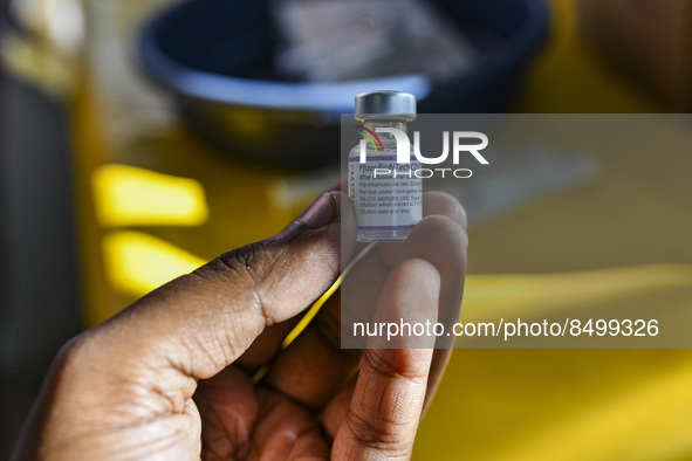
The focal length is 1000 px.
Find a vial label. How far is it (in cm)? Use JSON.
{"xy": [386, 195], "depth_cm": 22.0}
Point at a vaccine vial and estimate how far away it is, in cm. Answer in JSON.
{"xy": [384, 169], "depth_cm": 21.9}
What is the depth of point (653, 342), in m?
0.308
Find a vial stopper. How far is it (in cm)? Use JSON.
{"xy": [385, 104], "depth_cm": 22.4}
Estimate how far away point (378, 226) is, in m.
0.222
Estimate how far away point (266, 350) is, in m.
0.275
